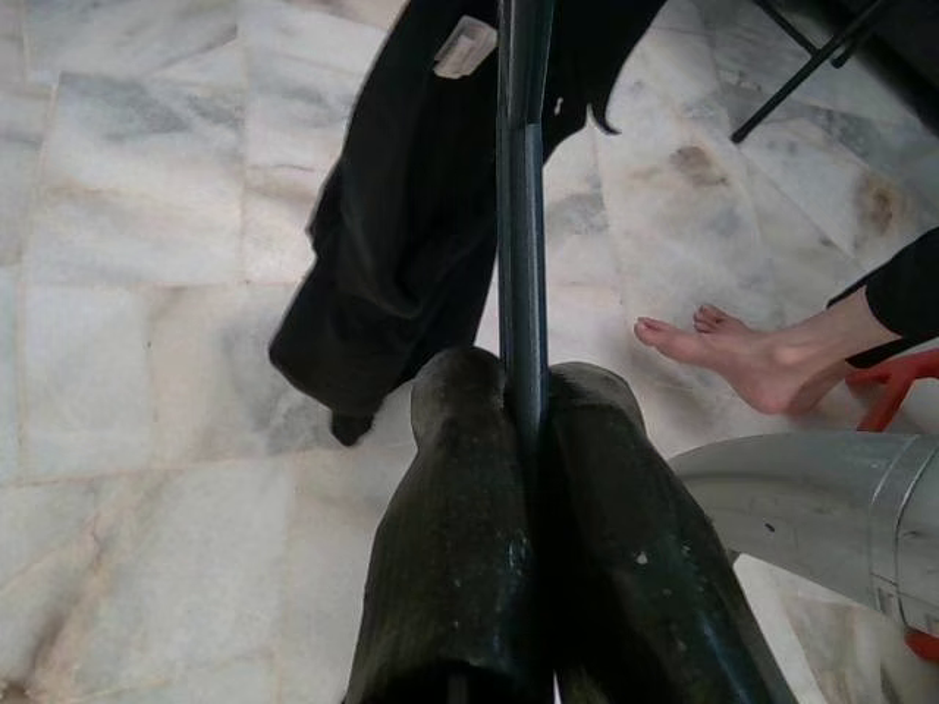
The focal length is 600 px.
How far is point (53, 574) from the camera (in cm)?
65.4
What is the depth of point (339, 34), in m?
1.016
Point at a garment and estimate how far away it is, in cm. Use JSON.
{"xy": [901, 292], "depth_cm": 64.1}
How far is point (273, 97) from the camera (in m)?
0.940
